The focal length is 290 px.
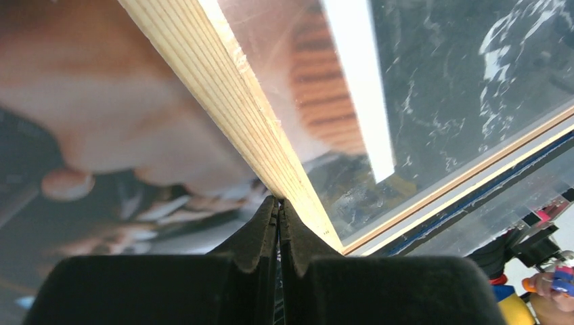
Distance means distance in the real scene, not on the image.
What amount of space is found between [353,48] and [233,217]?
11.1cm

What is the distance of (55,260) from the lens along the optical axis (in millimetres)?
137

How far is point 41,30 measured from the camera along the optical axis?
0.247 feet

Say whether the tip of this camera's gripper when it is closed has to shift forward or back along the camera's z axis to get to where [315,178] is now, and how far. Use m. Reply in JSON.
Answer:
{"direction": "forward", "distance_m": 0.038}

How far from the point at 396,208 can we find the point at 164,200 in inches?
9.33

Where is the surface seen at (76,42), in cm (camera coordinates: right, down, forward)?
(-5.7, -3.4, 8.0)

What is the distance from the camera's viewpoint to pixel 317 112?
0.475 ft

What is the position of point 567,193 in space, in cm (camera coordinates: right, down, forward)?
(69.4, 6.8, 70.2)

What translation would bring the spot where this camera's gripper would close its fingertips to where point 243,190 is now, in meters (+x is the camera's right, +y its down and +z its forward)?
(-0.018, -0.004, 0.009)

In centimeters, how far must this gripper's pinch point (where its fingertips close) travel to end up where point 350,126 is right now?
6.0

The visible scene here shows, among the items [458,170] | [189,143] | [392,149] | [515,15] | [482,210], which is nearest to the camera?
[189,143]

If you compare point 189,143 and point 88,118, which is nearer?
point 88,118

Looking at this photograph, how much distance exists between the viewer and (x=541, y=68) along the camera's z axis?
213 mm

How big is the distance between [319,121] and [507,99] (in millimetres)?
175

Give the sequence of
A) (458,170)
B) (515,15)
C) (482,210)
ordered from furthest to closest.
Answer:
1. (482,210)
2. (458,170)
3. (515,15)

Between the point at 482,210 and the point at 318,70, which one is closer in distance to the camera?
the point at 318,70

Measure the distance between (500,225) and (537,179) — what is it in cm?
22.6

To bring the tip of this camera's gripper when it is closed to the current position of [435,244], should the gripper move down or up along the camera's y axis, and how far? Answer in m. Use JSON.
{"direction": "down", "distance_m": 0.117}

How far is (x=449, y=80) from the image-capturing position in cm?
17.5

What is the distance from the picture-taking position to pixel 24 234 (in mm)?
119

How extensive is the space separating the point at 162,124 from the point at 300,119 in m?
0.063

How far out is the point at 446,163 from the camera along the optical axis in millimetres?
266

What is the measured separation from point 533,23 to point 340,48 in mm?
137

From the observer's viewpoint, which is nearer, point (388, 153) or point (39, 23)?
point (39, 23)

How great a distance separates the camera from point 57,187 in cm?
11.0

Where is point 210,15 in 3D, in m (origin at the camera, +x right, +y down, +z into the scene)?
(-0.022, -0.045, 0.088)

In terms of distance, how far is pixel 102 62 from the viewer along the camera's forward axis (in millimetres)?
87
